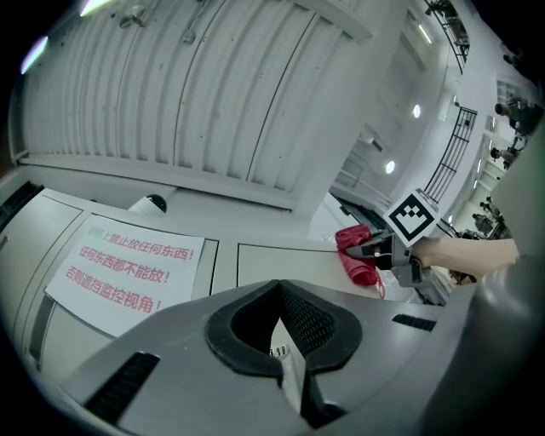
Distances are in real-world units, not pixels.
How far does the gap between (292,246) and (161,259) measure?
0.211 metres

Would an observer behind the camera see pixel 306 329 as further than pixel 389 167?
No

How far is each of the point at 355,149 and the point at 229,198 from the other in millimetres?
3783

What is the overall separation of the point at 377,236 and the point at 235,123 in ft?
3.907

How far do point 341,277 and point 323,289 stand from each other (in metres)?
0.174

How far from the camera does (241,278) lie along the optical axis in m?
0.158

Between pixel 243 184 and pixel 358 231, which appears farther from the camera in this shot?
pixel 243 184

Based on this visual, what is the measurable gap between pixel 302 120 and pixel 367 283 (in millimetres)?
1239

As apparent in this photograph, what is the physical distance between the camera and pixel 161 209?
24.0 cm

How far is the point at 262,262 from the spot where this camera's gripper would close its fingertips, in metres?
0.087

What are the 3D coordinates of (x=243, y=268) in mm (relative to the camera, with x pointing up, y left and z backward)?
(-72, 45, -171)

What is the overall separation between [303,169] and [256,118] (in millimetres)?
622

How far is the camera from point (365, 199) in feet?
12.200

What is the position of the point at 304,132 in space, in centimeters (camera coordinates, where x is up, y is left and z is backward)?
(76.7, -25.5, -102.3)

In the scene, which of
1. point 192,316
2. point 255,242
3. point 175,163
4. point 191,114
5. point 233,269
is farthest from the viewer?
point 175,163

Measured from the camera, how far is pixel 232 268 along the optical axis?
0.164 metres

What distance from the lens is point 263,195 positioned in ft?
3.771

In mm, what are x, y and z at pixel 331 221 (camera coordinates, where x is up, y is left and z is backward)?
(-53, -668, -1477)

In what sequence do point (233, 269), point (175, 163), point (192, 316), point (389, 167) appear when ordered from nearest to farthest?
1. point (192, 316)
2. point (233, 269)
3. point (175, 163)
4. point (389, 167)

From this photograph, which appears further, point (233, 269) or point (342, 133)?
point (342, 133)

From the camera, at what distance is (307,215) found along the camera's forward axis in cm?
127.8

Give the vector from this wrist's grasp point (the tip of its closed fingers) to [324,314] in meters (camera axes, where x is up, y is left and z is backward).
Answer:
(0.003, -0.017, 0.055)

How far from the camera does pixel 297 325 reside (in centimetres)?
7.3

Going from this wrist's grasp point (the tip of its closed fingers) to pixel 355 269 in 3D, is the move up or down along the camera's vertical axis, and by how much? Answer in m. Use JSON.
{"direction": "down", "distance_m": 0.046}

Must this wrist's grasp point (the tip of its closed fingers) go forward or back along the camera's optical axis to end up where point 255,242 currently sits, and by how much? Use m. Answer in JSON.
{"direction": "forward", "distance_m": 0.108}

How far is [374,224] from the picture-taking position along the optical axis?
3292mm

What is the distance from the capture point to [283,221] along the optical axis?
3.732ft
